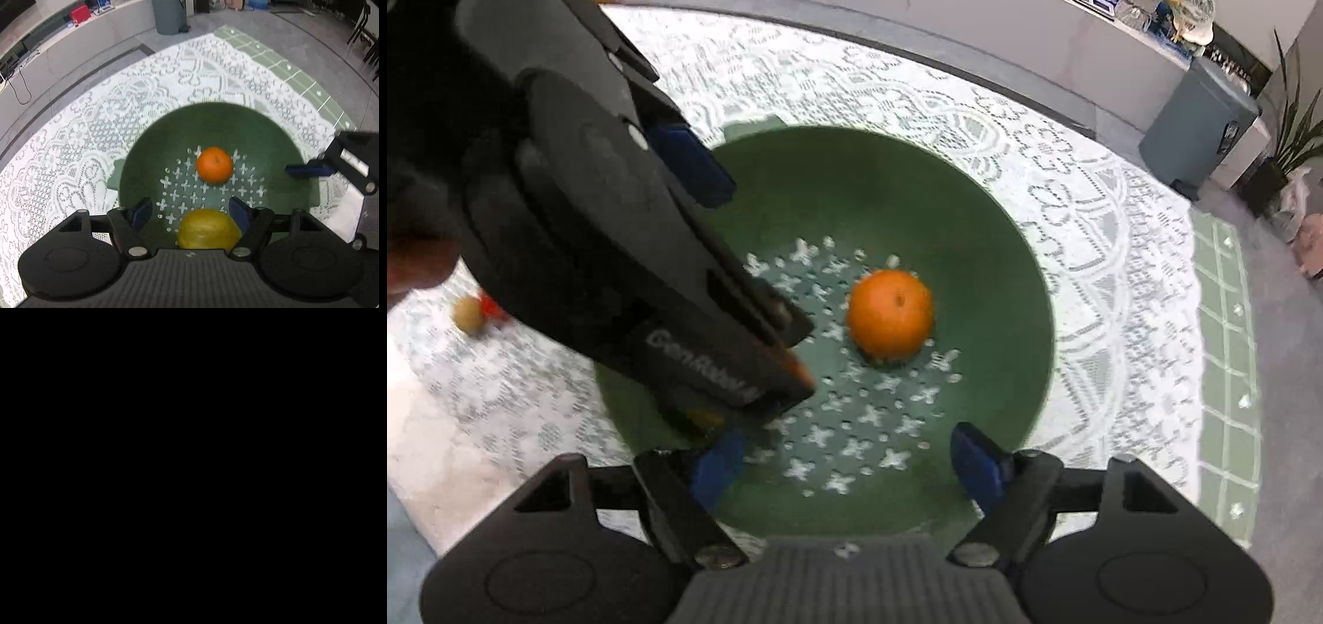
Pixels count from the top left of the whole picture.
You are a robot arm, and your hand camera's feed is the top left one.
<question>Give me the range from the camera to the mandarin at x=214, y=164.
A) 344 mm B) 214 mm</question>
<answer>B</answer>
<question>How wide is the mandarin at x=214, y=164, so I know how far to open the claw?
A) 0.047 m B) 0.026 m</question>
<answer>A</answer>
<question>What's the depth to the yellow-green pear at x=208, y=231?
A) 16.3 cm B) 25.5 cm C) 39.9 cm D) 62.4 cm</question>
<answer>A</answer>
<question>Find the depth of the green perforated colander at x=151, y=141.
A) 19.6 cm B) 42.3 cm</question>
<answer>A</answer>
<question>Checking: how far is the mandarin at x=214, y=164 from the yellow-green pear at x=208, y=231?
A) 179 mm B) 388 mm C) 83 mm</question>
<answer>C</answer>
